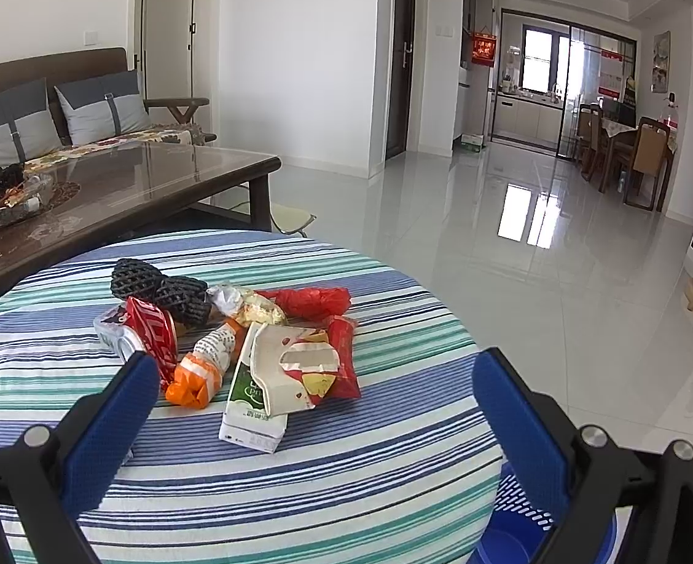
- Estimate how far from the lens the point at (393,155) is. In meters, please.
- 3.39 m
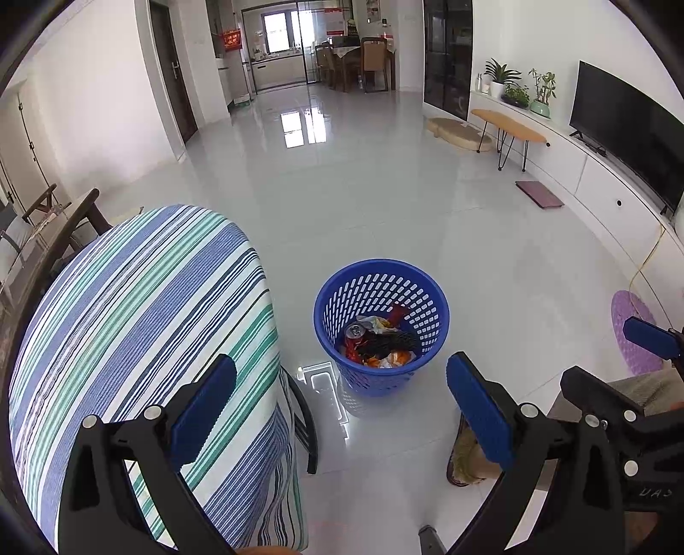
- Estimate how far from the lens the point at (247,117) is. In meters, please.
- 2.65 m
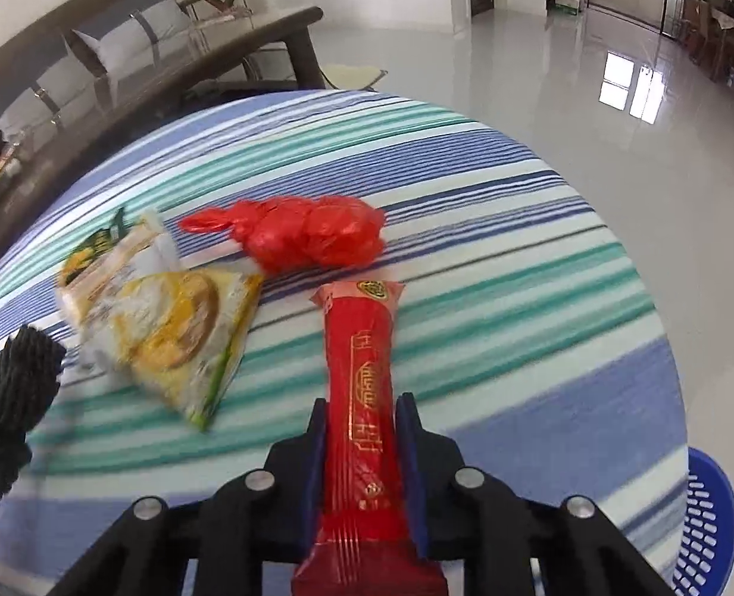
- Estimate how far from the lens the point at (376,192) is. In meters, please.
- 0.23 m
